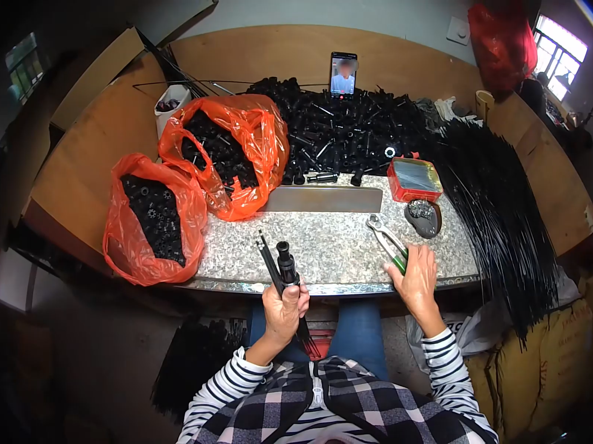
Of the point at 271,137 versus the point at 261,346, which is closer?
the point at 261,346

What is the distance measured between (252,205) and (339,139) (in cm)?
28.0

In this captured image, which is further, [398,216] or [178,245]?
[398,216]

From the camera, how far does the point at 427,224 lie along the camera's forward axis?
45.1 centimetres

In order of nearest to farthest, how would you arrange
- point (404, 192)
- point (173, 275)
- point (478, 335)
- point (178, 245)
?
point (173, 275)
point (178, 245)
point (404, 192)
point (478, 335)

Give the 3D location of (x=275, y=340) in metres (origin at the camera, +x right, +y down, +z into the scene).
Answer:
(-0.030, 0.162, 0.283)

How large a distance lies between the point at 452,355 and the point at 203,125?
684mm

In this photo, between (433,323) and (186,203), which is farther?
(186,203)

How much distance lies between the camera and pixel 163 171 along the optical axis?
37.0 centimetres

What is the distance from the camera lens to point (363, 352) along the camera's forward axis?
1.571ft

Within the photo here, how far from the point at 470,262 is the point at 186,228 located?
60.8 cm

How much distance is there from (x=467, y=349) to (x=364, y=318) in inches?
19.42

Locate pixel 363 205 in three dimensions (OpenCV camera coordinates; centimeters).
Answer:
(14.1, -3.6, 46.3)

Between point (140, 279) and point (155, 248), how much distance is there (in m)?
0.072

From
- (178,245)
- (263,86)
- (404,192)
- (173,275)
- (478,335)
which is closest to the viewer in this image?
(173,275)

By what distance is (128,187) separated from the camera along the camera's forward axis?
16.49 inches

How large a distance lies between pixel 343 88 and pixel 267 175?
39.0 centimetres

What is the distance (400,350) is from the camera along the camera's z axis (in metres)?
0.960

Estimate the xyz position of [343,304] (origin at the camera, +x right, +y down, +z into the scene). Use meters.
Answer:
(0.130, 0.232, 0.601)

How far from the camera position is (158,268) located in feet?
1.197

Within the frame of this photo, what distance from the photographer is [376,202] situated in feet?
1.515

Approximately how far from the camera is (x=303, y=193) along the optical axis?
0.460m

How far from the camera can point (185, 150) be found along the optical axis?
449mm
